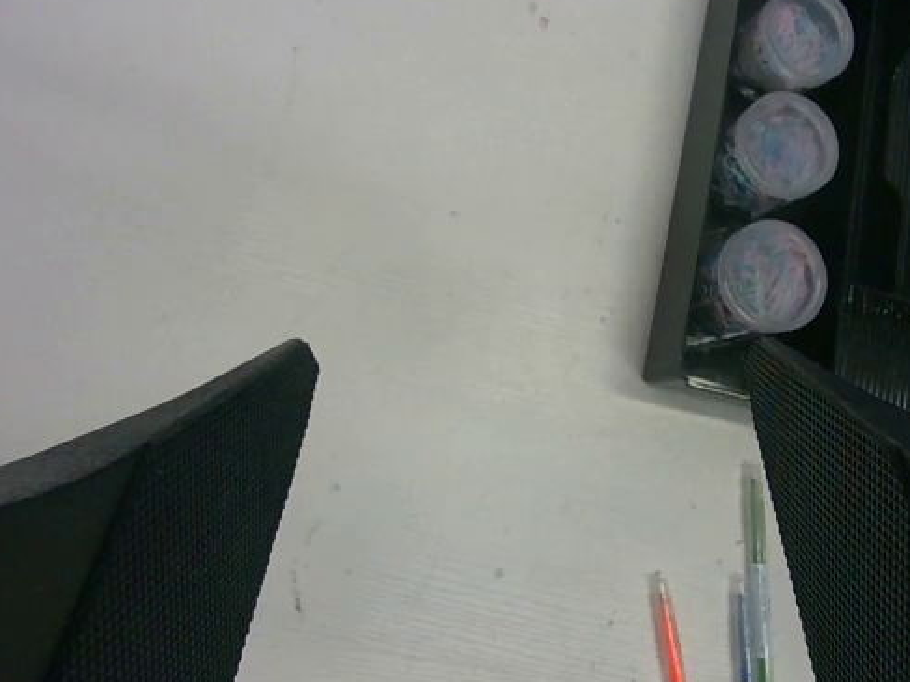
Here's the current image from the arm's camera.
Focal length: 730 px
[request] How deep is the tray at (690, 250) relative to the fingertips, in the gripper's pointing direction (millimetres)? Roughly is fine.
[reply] 184 mm.
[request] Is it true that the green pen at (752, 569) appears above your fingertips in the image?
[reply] No.
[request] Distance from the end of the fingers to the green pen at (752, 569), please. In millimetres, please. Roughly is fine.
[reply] It measures 306 mm.
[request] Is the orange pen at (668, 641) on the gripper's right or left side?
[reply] Hmm, right.
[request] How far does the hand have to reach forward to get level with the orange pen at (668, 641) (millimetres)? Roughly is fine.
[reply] Estimated 28 mm.
